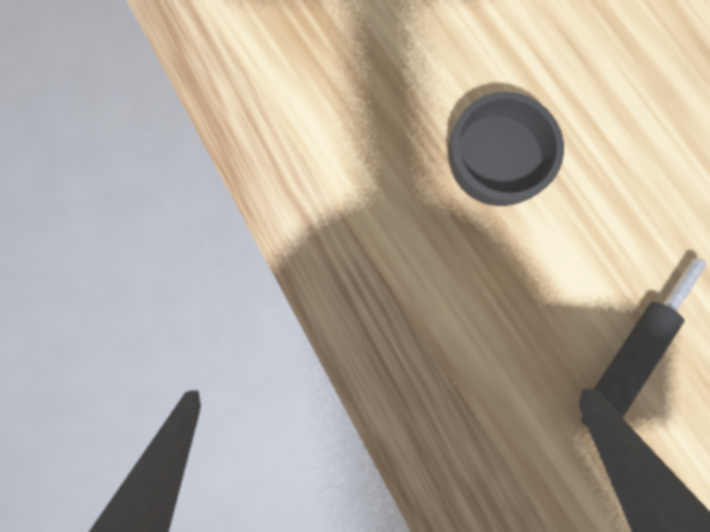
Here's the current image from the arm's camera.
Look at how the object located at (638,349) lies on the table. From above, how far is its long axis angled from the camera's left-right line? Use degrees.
54

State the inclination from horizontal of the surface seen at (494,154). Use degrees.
0

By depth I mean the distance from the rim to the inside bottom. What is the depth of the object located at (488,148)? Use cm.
1.0

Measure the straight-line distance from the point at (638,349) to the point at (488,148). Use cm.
6.9

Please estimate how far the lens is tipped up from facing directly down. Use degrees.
9

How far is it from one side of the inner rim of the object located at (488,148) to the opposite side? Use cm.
2.7

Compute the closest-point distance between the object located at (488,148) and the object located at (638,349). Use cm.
4.3

